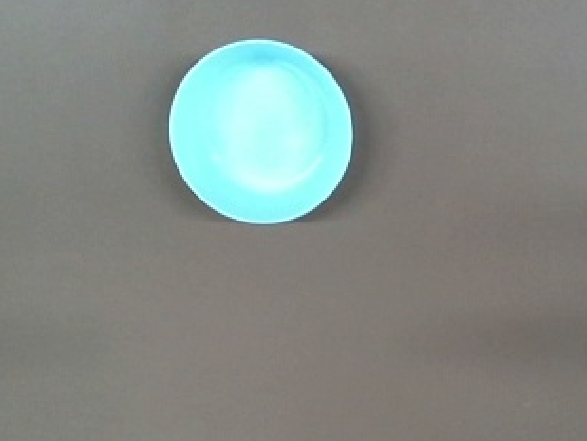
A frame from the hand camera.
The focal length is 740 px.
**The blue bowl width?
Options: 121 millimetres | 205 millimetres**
121 millimetres

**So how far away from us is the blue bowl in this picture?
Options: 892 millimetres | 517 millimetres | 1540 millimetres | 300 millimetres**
517 millimetres

